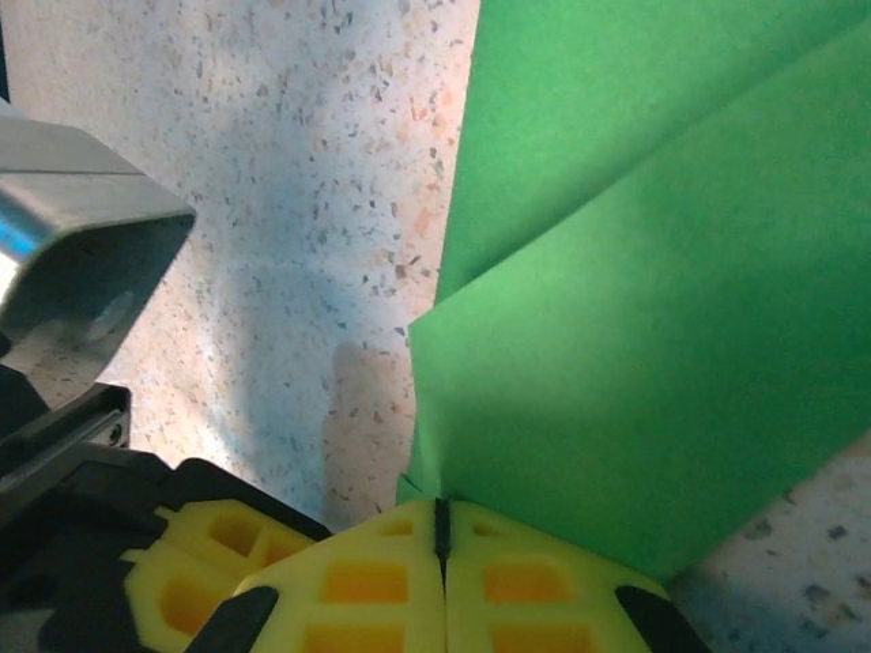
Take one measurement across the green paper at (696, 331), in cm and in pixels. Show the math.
True span ≈ 3.8 cm
Edge pixels: (600, 195), (800, 478)
Span in the image = sqrt((800 - 600)^2 + (478 - 195)^2) = 347 px
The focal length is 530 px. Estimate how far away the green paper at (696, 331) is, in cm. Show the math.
Distance from the camera = focal length * true span / span in the image = 530 * 3.8 / 347 = 5.8 cm
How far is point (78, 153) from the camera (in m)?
0.078
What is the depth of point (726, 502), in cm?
6.0
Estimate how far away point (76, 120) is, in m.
0.297
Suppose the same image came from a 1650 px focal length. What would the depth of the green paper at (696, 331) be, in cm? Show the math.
Distance from the camera = focal length * true span / span in the image = 1650 * 3.8 / 347 = 18.1 cm
